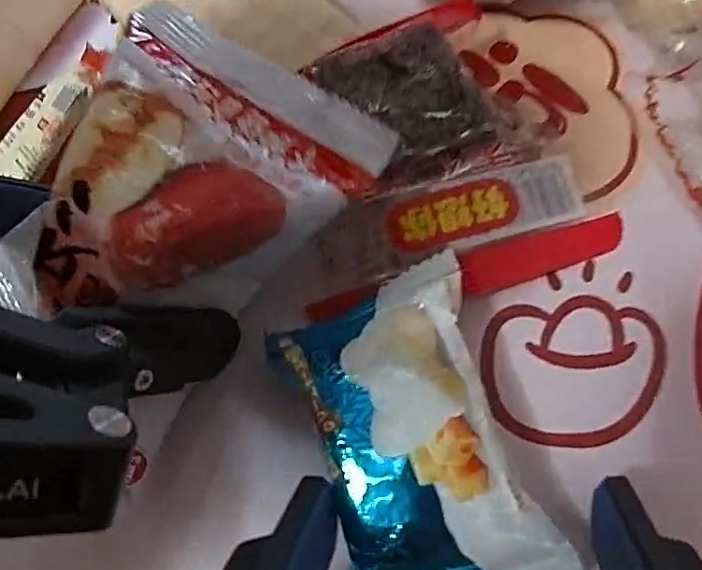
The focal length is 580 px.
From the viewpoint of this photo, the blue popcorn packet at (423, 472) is 4.2 inches away.
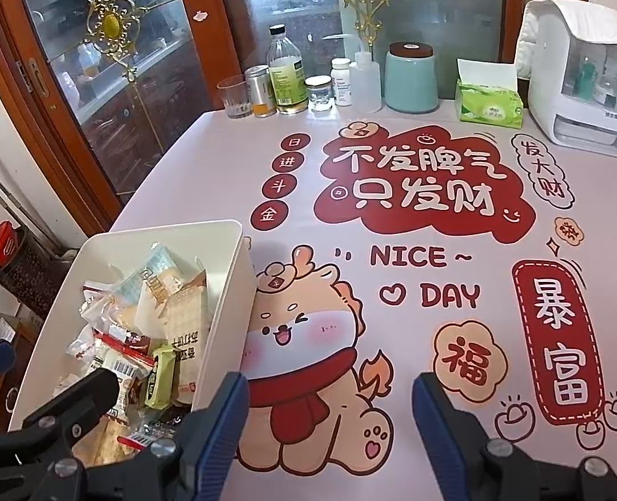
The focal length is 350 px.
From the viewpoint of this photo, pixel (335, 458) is 10.7 inches away.
